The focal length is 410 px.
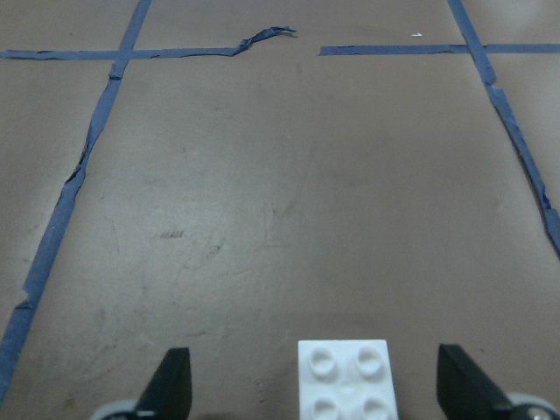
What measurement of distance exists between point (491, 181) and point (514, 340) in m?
0.084

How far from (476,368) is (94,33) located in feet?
1.053

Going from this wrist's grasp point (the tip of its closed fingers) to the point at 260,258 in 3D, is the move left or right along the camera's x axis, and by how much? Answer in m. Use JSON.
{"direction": "left", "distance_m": 0.022}

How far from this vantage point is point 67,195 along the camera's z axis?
215 millimetres

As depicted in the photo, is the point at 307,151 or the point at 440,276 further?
the point at 307,151

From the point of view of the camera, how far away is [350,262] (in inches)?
7.39

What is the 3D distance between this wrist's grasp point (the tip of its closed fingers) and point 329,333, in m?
0.014

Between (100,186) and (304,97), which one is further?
(304,97)

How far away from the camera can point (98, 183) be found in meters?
0.219

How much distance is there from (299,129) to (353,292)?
105mm

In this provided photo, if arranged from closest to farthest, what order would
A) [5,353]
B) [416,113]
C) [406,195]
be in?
1. [5,353]
2. [406,195]
3. [416,113]

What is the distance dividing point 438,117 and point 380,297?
123 mm

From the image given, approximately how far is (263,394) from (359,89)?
186 millimetres

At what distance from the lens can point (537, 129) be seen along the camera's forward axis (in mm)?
233

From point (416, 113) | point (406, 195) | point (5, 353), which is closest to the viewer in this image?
point (5, 353)

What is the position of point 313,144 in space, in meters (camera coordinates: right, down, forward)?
(0.018, -0.037, 0.231)

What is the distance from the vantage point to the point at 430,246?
19.2 cm

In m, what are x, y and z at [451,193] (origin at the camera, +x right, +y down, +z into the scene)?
(0.087, -0.008, 0.209)

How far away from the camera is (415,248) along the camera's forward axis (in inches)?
7.53

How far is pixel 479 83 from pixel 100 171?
0.235 meters

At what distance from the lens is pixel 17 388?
0.525 ft

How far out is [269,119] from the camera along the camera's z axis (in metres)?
0.243

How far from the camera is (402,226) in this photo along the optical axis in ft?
0.651

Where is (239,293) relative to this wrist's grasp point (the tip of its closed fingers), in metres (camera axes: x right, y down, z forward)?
(-0.031, -0.021, 0.021)

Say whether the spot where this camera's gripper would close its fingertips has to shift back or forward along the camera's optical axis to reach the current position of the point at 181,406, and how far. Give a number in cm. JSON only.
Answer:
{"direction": "back", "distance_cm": 2.7}

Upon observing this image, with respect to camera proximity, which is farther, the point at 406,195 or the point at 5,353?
the point at 406,195

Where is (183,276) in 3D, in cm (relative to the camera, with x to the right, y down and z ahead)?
(-4.5, 3.1, 18.6)
